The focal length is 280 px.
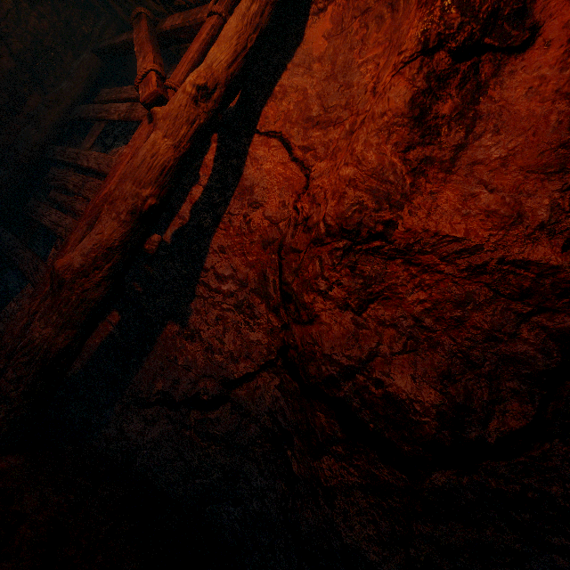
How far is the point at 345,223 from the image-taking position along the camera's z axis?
1748mm

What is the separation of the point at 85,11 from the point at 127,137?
209 centimetres

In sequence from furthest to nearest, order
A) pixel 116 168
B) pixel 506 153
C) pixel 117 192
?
pixel 116 168, pixel 117 192, pixel 506 153

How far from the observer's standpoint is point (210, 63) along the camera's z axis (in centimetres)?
226

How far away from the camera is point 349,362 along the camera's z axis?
1702mm

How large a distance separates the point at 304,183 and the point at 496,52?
1.37 m

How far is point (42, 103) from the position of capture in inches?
159

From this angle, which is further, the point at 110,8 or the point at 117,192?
the point at 110,8

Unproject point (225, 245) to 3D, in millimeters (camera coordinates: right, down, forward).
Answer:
(-551, -369, 2650)

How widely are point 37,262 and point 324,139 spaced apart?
3.09m

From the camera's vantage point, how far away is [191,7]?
350 centimetres

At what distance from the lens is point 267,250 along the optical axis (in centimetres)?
240

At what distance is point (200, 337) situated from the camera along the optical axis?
2.54 metres

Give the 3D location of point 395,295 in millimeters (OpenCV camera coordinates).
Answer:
(638, 59, 1639)

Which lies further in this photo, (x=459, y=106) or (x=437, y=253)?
(x=459, y=106)

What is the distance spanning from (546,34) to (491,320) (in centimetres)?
166

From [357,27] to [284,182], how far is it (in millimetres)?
1444

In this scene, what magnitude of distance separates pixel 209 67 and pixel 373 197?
1714 millimetres

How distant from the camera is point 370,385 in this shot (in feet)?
5.41

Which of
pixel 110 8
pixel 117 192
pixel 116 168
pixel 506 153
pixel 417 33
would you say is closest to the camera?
pixel 506 153

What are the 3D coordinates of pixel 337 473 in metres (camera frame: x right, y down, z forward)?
(0.31, 1.11, 1.68)

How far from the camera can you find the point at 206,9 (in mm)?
2783
